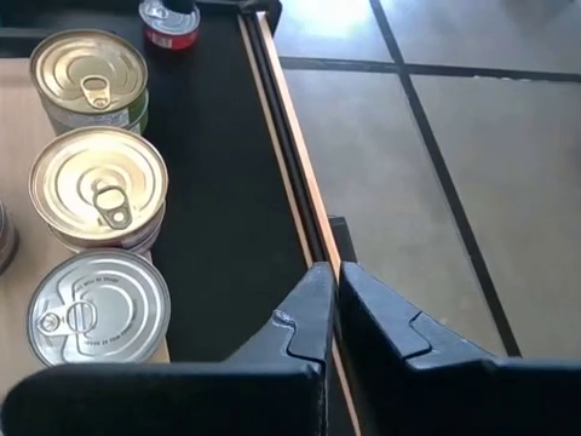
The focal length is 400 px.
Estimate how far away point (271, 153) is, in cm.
59.7
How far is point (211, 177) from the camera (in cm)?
55.1
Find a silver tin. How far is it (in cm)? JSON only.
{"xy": [98, 310], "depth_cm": 25.7}
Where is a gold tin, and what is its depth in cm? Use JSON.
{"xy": [98, 171], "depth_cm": 27.5}
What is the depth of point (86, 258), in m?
0.266
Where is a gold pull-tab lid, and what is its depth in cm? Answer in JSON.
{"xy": [109, 200], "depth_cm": 26.9}
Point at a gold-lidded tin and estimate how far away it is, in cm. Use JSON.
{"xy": [87, 66], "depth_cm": 32.9}
